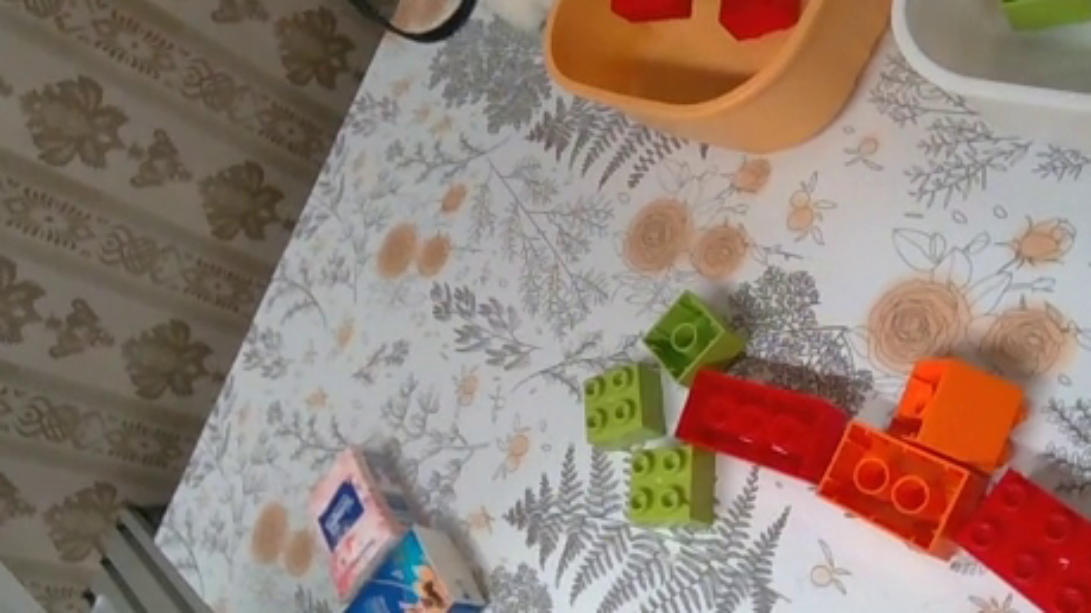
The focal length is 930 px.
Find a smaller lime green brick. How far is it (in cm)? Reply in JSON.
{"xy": [673, 474], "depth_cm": 39.2}
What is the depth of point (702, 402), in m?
0.391
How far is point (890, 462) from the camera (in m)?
0.333
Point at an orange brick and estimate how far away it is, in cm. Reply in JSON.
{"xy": [959, 409], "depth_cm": 31.7}
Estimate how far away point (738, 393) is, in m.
0.382
